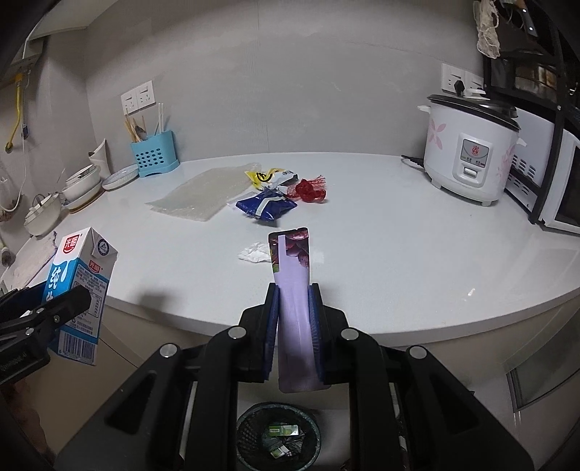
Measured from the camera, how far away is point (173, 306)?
22.8 cm

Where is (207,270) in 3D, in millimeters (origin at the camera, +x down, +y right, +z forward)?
(45, -115, 274)

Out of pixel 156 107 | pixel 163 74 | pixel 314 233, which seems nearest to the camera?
pixel 314 233

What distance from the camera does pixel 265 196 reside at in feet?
1.14

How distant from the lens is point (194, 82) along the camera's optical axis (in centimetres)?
50.5

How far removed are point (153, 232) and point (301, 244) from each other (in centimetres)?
33.7

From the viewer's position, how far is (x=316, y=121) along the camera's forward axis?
1.862 feet

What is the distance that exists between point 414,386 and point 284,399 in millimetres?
683

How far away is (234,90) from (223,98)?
4.3cm

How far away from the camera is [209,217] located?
14.75 inches

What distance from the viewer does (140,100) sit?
52.5cm

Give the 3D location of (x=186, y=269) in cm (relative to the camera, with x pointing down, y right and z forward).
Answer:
(4.5, -14.9, 27.6)

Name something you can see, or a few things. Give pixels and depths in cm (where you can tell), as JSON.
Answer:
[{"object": "yellow packet", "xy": [266, 176], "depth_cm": 44.5}, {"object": "red net scrap", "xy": [308, 189]}, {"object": "blue snack wrapper", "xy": [266, 207], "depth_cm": 32.6}, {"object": "thin lilac sachet wrapper", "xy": [292, 275], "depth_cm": 13.3}, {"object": "black mesh waste bin", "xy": [278, 435]}, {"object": "rice cooker", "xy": [468, 152], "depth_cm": 31.3}]

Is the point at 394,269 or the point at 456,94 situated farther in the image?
the point at 456,94

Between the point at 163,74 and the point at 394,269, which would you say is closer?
the point at 394,269

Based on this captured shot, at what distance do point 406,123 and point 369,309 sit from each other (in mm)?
562

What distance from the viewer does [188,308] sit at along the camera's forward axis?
0.23 metres

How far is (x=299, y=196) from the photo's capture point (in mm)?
406
